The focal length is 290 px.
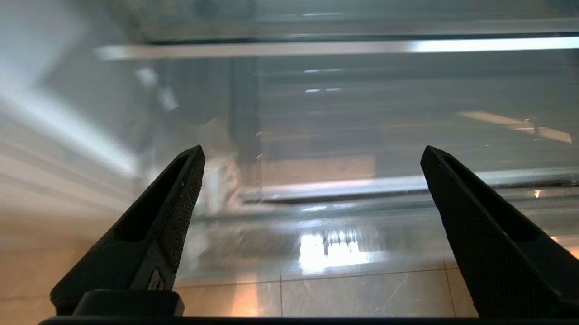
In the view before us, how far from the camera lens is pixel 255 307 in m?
1.00

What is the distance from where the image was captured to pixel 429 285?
3.412 feet

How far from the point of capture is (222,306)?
991 millimetres

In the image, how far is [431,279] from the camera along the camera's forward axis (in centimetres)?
104.6

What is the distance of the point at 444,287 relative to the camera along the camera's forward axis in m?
1.04

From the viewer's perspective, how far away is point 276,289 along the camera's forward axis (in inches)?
40.01

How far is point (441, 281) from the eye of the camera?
104.5 centimetres

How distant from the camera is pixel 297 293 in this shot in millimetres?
1015

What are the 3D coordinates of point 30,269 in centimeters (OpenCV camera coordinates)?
(-87.4, 37.2, 98.4)

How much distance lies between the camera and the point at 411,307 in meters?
1.01

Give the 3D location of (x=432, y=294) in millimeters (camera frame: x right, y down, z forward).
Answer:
(497, 476, 1030)
